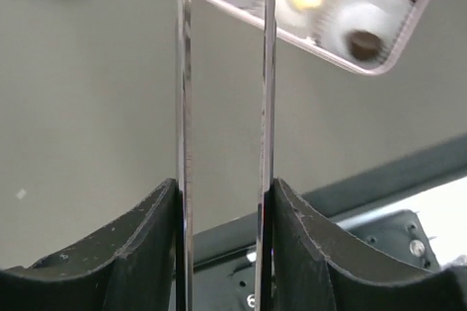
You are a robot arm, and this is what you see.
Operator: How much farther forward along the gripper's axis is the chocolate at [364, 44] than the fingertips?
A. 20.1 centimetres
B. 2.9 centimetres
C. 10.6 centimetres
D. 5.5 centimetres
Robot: A
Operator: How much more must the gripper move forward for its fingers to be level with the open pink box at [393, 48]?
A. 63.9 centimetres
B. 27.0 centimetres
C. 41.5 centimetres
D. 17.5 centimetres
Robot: D
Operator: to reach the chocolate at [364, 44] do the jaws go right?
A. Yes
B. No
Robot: A
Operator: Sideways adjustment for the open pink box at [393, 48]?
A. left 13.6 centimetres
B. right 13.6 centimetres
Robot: B
